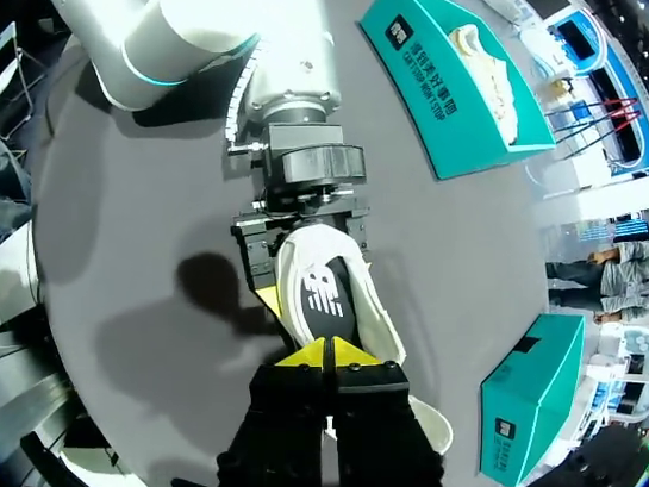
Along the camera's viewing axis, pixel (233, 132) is 20.6 centimeters out.
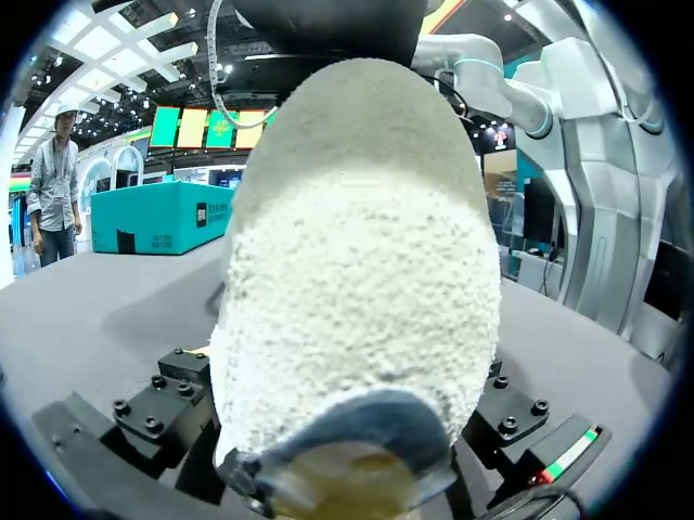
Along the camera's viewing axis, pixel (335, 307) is 5.0 centimeters out.
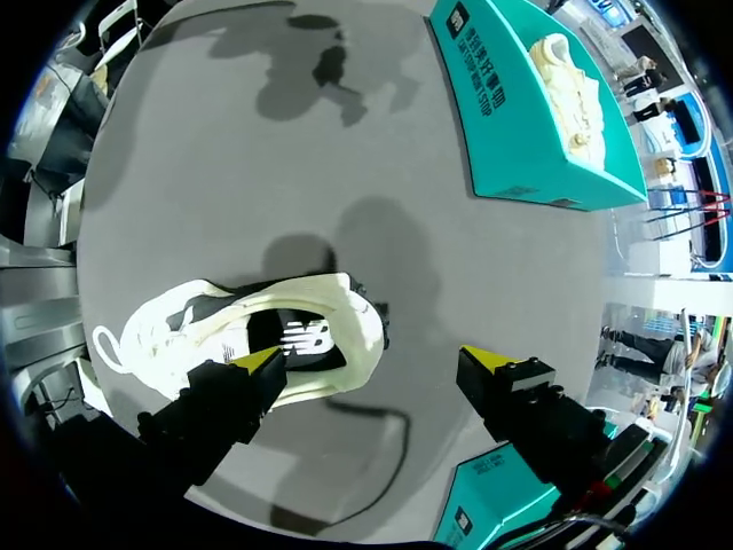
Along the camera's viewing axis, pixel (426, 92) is 25.6 centimeters out.
